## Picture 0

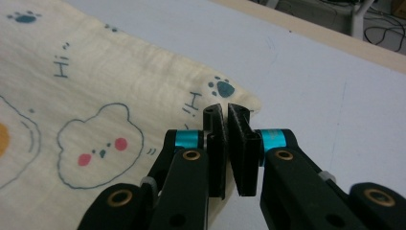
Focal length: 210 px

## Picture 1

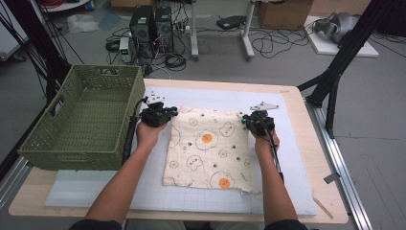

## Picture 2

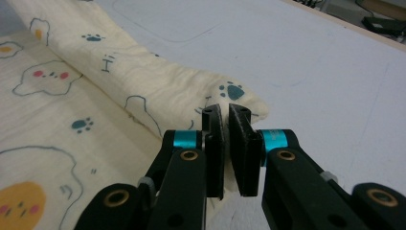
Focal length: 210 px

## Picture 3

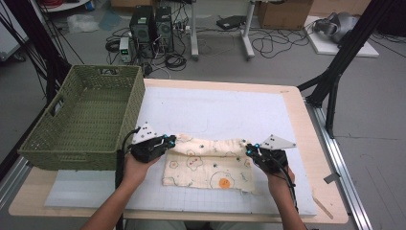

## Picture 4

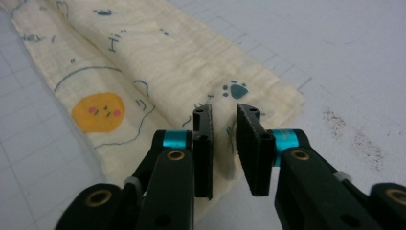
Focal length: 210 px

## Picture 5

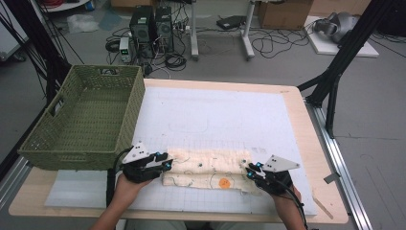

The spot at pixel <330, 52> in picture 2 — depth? It's about 26.8 cm away.
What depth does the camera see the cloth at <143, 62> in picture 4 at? The depth is 14.5 cm.
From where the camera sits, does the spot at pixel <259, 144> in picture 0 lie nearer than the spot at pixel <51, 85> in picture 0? yes
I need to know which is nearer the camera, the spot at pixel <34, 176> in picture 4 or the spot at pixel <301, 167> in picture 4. Should be the spot at pixel <301, 167> in picture 4.
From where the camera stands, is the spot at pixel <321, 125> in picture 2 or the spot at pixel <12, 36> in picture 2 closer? The spot at pixel <321, 125> in picture 2 is nearer.
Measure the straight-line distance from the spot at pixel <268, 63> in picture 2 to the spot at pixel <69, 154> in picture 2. Around 21.4 cm, point to point.
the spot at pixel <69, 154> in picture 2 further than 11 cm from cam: yes
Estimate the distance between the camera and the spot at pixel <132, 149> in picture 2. The spot at pixel <132, 149> in picture 2 sits about 15.9 cm away.
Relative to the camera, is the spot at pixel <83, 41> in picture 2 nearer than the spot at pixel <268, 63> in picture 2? yes
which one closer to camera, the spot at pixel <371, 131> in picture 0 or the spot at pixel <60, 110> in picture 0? The spot at pixel <60, 110> in picture 0 is the nearer one.
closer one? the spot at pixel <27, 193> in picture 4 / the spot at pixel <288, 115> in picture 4 The nearer one is the spot at pixel <27, 193> in picture 4.
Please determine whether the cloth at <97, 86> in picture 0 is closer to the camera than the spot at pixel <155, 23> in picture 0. yes
